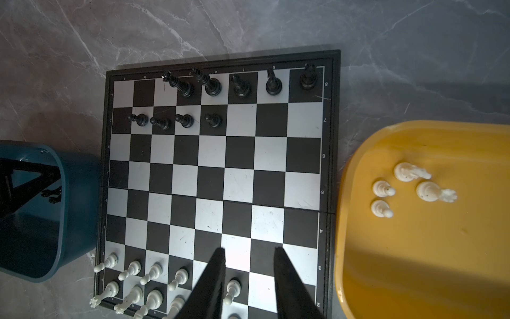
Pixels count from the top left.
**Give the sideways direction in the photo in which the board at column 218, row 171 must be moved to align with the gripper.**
right

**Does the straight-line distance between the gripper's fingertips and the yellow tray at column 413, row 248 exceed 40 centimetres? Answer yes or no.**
no

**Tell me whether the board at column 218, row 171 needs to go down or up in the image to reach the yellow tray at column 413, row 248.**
down

